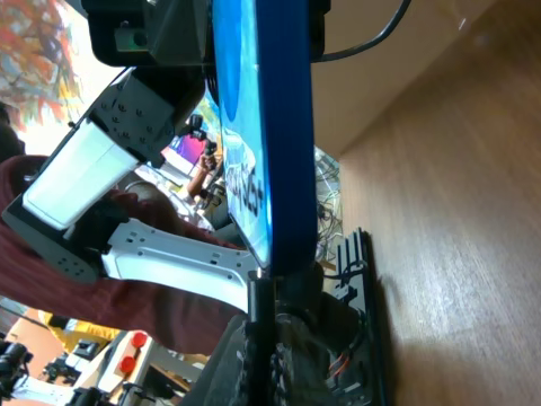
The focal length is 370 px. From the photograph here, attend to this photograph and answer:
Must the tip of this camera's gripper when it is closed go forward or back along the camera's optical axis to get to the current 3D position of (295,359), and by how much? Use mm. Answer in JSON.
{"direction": "back", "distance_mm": 26}

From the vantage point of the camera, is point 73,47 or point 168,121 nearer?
point 168,121

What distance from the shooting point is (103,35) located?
0.496 ft

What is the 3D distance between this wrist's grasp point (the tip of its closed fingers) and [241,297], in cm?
33.0

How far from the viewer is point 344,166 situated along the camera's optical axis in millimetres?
873

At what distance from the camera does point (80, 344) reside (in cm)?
207.9

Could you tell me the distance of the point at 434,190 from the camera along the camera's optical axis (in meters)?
0.541

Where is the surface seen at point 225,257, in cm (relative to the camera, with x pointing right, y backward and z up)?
(-5.2, -42.5, -6.4)

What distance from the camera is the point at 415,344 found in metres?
0.419

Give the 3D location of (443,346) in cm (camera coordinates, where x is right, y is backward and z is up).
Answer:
(18.4, -38.6, -15.3)

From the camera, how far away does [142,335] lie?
1.463m

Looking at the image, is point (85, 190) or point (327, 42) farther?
point (327, 42)

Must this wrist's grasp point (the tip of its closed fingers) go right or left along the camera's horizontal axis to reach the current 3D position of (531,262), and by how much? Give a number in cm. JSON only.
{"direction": "right", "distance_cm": 25.7}

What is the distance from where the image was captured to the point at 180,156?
2.509 meters

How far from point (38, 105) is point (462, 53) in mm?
2847

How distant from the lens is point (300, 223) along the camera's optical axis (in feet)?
0.167

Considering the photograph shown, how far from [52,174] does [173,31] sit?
0.281 meters

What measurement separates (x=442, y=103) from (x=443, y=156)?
14.5cm

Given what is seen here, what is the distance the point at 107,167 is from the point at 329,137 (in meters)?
0.675

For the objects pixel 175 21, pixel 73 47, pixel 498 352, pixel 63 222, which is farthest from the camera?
pixel 73 47

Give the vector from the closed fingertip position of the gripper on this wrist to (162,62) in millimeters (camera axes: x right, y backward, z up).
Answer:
(-42, -49, 90)

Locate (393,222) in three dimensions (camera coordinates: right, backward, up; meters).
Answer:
(0.197, -0.583, -0.032)

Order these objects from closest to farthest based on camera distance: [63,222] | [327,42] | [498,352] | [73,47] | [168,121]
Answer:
[168,121] < [498,352] < [63,222] < [327,42] < [73,47]

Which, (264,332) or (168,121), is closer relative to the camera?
(264,332)

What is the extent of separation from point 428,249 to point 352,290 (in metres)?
0.119

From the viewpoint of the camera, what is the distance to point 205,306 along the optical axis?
53.2 centimetres

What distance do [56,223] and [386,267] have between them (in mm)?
433
